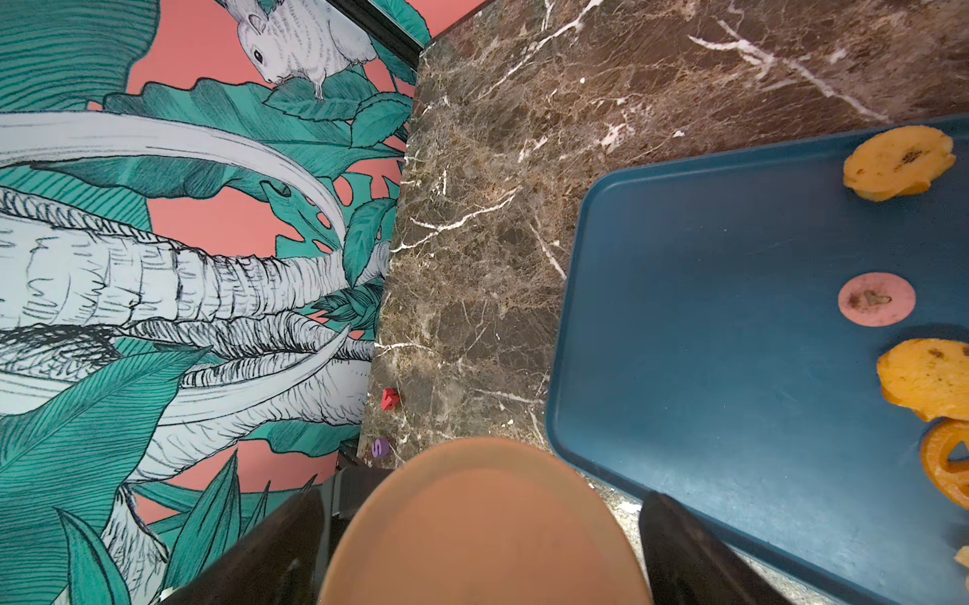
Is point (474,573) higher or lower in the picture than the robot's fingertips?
Lower

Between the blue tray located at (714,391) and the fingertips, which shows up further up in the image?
The blue tray located at (714,391)

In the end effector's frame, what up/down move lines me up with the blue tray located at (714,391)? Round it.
8 cm down

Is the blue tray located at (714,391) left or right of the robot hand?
Right

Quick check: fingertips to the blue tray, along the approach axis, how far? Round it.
15 cm

